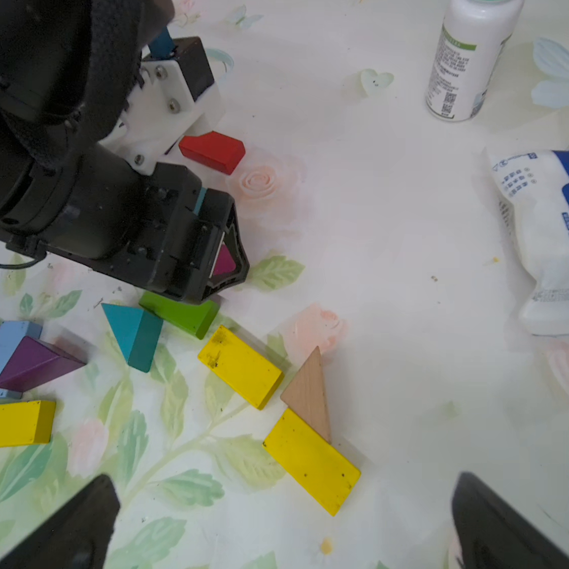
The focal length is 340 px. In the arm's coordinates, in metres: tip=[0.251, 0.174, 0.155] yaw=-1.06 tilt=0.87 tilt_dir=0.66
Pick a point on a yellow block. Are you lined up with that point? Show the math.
Yellow block: pixel (310, 461)
Where the gripper would land if it went straight down: (320, 464)
Gap right in the image ≈ -0.006 m
Gap up in the image ≈ 0.001 m
Image right, in the arm's axes = (cos(yaw), sin(yaw)) = (cos(-1.06), sin(-1.06)) = (0.489, -0.872)
Image up, in the arm's axes = (-sin(yaw), cos(yaw)) = (0.872, 0.489)
Move = gap right × image right + gap up × image up = -0.006 × (0.489, -0.872) + 0.001 × (0.872, 0.489) = (-0.002, 0.006) m
New position = tip + move = (0.251, 0.174) + (-0.002, 0.006) = (0.249, 0.180) m
Length of the move = √((-0.002)² + 0.006²) = 0.006 m
Lined up (within 0.02 m)? 0.006 < 0.02, so yes
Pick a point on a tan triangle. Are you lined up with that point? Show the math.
Tan triangle: pixel (308, 392)
Where the gripper would land if it went straight down: (320, 464)
Gap right in the image ≈ -0.005 m
Gap up in the image ≈ 0.040 m
Image right, in the arm's axes = (cos(yaw), sin(yaw)) = (cos(-1.06), sin(-1.06)) = (0.489, -0.872)
Image up, in the arm's axes = (-sin(yaw), cos(yaw)) = (0.872, 0.489)
Move = gap right × image right + gap up × image up = -0.005 × (0.489, -0.872) + 0.040 × (0.872, 0.489) = (0.032, 0.024) m
New position = tip + move = (0.251, 0.174) + (0.032, 0.024) = (0.283, 0.198) m
Length of the move = √(0.032² + 0.024²) = 0.040 m
Lined up (within 0.02 m)? 0.040 ≥ 0.02, so no
